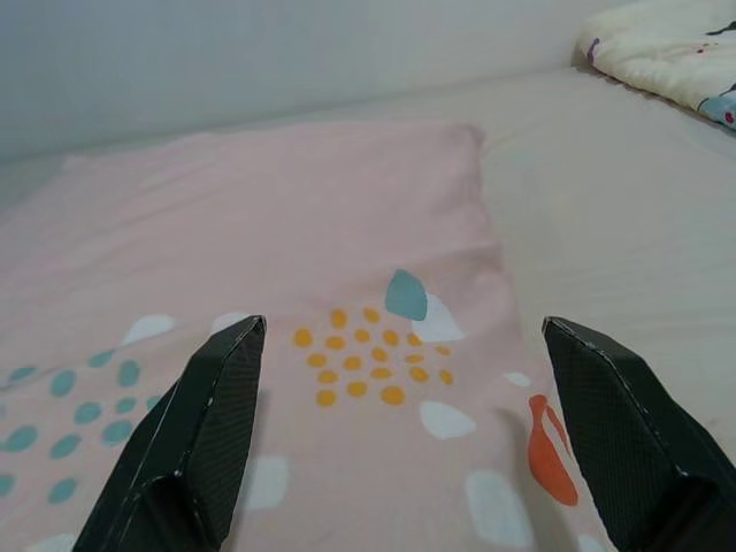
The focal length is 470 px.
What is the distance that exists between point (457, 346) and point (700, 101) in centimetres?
64.6

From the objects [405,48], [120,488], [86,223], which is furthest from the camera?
[405,48]

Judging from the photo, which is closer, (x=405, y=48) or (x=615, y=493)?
(x=615, y=493)

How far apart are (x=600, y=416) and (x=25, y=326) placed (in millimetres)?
258

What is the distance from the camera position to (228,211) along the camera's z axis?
304 millimetres

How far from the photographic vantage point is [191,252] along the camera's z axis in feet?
0.91

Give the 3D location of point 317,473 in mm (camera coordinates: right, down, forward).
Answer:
(-15, 63, 146)

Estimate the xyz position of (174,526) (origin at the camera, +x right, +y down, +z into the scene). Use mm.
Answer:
(-29, 38, 70)

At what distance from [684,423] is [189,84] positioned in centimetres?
92.3

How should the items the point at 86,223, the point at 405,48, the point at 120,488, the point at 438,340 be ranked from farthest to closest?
the point at 405,48, the point at 86,223, the point at 438,340, the point at 120,488

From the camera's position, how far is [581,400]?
0.10 m

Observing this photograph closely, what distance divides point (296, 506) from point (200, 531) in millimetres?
70

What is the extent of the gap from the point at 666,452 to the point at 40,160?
1016mm

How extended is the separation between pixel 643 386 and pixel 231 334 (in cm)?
8.1

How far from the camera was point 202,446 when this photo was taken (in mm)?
74

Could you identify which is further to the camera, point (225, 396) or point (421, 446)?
point (421, 446)

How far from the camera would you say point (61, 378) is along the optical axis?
0.666ft

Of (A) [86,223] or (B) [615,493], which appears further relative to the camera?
(A) [86,223]

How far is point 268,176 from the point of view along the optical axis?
0.33m

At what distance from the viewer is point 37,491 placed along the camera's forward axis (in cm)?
15.7

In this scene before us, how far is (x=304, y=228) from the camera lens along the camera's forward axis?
0.28 metres

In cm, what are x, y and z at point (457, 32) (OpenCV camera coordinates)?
(16.1, -42.5, 83.3)

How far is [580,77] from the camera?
82.3cm
